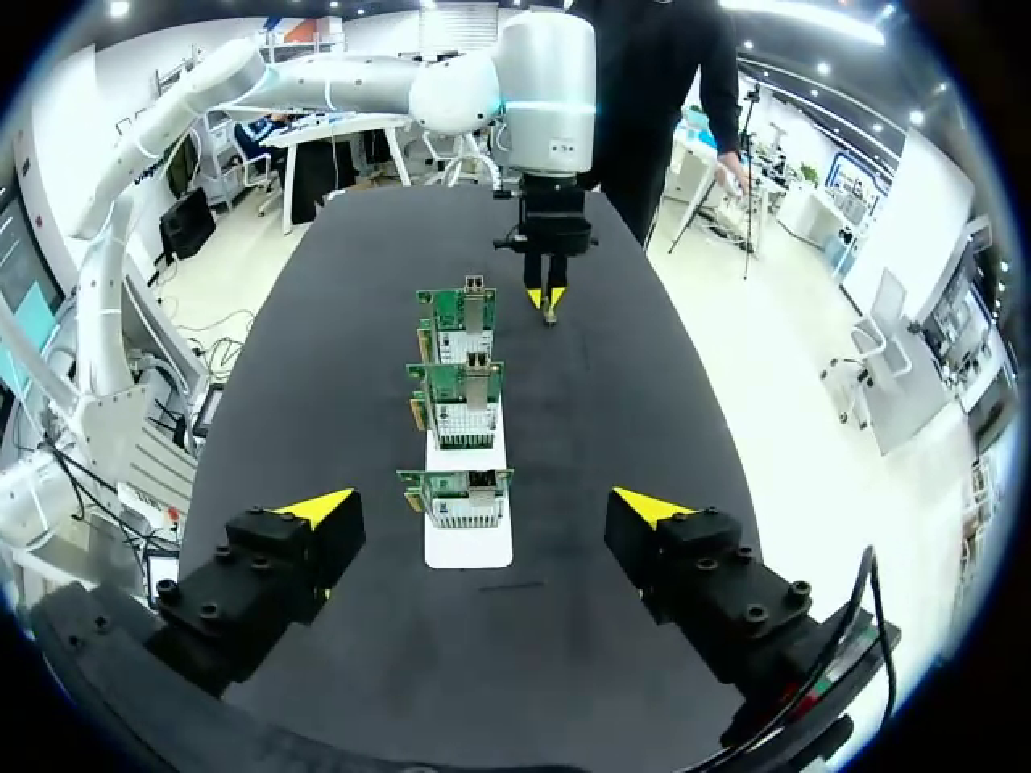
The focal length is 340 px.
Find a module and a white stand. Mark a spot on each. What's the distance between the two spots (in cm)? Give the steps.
Module: at (456, 326), depth ≈ 29.3 cm
White stand: at (453, 548), depth ≈ 28.1 cm
Gap in the image plane ≈ 20.0 cm
Depth gap = 29.3 − 28.1 = 1.2 cm
Straight-line distance = √(gap in the image plane² + depth gap²) = √(20.0² + 1.2²) = 20.0 cm
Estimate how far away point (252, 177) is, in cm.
202.1
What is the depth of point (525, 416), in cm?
36.6
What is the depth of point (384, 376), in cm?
39.2
